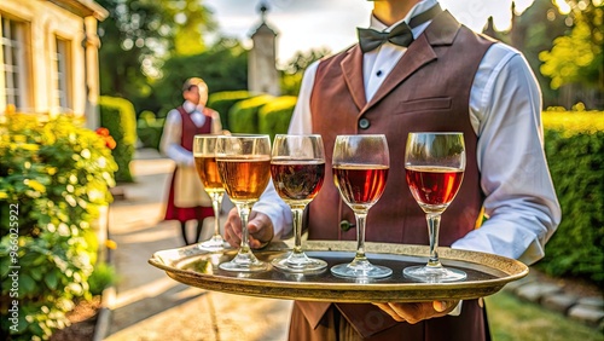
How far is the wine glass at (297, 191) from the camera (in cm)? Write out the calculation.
Endpoints: (296, 134), (300, 273)
Real span: about 28.9 cm
Apparent span = sqrt((300 - 296)^2 + (273 - 134)^2) = 139 px
Focal length: about 630 px
Distance = focal length * real span / apparent span = 630 * 28.9 / 139 = 131.0 cm
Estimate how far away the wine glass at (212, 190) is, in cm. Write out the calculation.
Endpoints: (207, 134), (213, 251)
Real span: about 29.7 cm
Apparent span = sqrt((213 - 207)^2 + (251 - 134)^2) = 117 px
Distance = focal length * real span / apparent span = 630 * 29.7 / 117 = 159.9 cm
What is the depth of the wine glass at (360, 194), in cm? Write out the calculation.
Endpoints: (362, 133), (361, 279)
Real span: about 29.2 cm
Apparent span = sqrt((362 - 361)^2 + (279 - 133)^2) = 146 px
Distance = focal length * real span / apparent span = 630 * 29.2 / 146 = 126.0 cm
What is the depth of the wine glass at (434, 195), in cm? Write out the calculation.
Endpoints: (433, 132), (433, 282)
Real span: about 29.3 cm
Apparent span = 282 - 132 = 150 px
Distance = focal length * real span / apparent span = 630 * 29.3 / 150 = 123.1 cm
